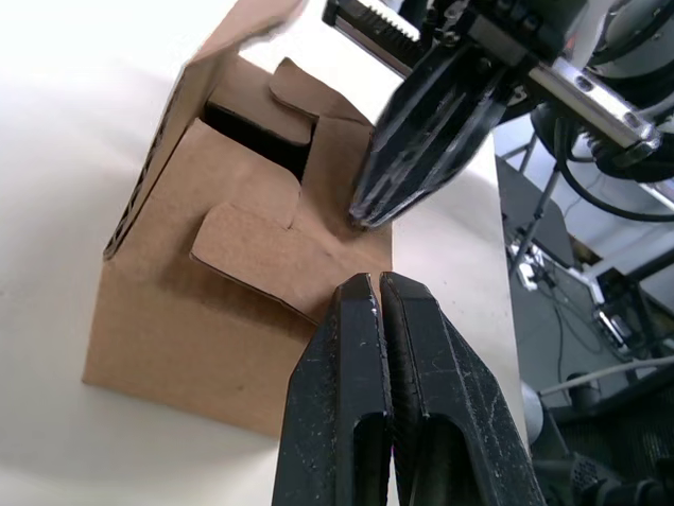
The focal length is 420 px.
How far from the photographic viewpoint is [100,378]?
0.115m

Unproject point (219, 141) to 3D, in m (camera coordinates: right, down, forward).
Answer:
(-0.031, -0.029, 0.110)

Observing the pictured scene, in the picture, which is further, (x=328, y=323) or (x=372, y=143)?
(x=372, y=143)

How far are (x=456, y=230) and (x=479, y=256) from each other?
0.077 ft

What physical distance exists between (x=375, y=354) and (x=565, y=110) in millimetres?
115

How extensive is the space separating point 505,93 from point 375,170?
56 mm

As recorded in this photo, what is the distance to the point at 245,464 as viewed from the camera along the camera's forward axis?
0.425 feet

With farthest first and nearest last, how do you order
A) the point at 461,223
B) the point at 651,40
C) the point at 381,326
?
the point at 461,223
the point at 651,40
the point at 381,326

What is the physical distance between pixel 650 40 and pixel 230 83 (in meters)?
0.208

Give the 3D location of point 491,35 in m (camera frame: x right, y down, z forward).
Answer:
(0.047, -0.066, 0.125)

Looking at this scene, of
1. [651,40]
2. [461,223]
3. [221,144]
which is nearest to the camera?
[221,144]

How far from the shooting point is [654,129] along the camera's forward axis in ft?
0.437

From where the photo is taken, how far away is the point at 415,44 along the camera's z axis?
0.149 meters

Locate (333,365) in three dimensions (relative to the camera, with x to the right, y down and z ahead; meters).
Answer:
(-0.001, 0.018, 0.067)

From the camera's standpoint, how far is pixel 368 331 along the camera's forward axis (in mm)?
71

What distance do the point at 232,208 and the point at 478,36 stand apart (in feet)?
0.307

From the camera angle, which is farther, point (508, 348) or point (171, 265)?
point (508, 348)

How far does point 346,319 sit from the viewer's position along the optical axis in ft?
0.241

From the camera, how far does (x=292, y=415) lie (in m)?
0.061

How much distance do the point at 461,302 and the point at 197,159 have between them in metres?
0.186

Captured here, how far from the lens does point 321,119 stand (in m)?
0.141

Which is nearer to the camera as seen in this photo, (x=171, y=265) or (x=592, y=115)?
(x=171, y=265)

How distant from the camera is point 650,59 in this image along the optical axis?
8.46 inches
